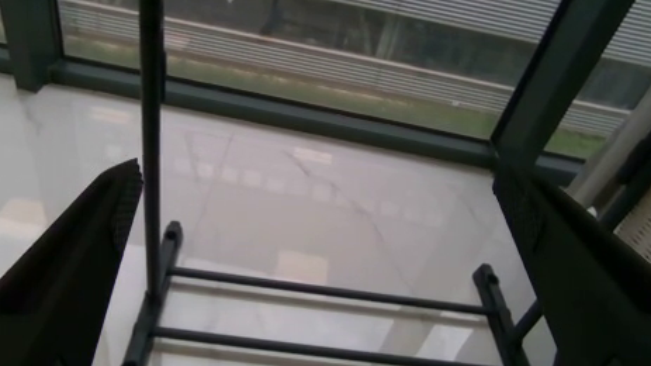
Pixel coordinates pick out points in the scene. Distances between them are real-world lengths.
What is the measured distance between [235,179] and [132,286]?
375 mm

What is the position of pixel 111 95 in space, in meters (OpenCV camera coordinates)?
(-0.598, -0.246, 1.223)

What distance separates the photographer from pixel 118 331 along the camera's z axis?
731mm

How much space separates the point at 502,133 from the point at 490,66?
0.210 metres

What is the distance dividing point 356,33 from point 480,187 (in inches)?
21.21

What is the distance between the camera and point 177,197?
3.287 feet

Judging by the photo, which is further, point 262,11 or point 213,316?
point 262,11

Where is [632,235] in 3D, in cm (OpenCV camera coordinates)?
(44.7, 7.8, 72.2)

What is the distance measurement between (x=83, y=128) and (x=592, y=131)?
4.656ft

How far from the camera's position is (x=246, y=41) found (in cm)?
125.5

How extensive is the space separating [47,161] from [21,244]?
0.828ft

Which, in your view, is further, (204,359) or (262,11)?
(262,11)

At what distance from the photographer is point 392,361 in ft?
2.687

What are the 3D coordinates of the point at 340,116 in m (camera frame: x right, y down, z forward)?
(0.039, -0.194, 1.353)

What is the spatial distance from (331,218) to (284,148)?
0.883 feet

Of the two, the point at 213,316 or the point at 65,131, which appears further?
the point at 65,131

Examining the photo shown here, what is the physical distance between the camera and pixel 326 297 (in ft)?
2.952

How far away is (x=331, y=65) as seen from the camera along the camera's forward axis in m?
1.302

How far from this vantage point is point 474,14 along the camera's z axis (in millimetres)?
1231

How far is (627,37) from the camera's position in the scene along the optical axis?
126.3 centimetres

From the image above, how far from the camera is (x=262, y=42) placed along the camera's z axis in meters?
1.259
